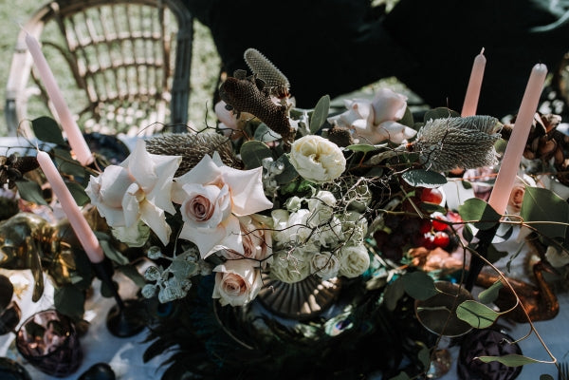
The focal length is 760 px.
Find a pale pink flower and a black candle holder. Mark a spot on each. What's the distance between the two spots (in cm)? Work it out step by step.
Pale pink flower: pixel (137, 191), depth ≈ 91.4 cm
Black candle holder: pixel (122, 309), depth ≈ 124.5 cm
Difference across the image ≈ 21.1 cm
Depth difference = 124.5 − 91.4 = 33.1 cm
Total distance = √(difference across the image² + depth difference²) = √(21.1² + 33.1²) = 39.3 cm
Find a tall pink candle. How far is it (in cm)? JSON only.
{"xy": [517, 140], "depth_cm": 94.3}
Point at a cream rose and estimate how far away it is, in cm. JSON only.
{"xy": [217, 203], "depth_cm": 88.5}
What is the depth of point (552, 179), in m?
1.13
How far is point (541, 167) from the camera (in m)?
1.15
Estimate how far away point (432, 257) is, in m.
1.28
